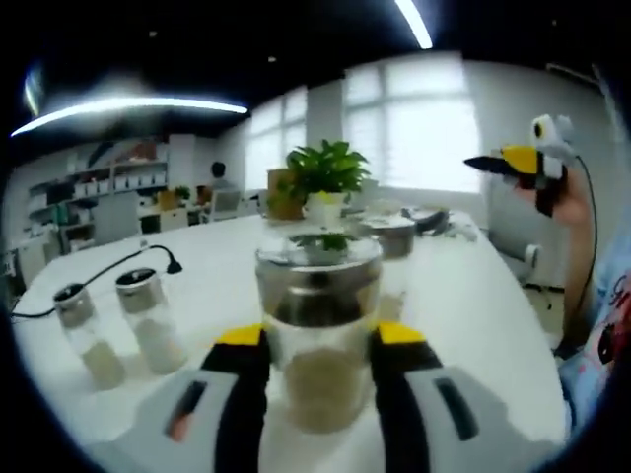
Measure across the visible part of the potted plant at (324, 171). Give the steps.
Physical size ≈ 31.8 cm
Opposite edges: (304, 203), (343, 142)
Apparent size = √((343 − 304)² + (203 − 142)²) = 72 px
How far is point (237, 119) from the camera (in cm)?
400.6
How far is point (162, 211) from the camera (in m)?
2.04
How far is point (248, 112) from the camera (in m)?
3.70
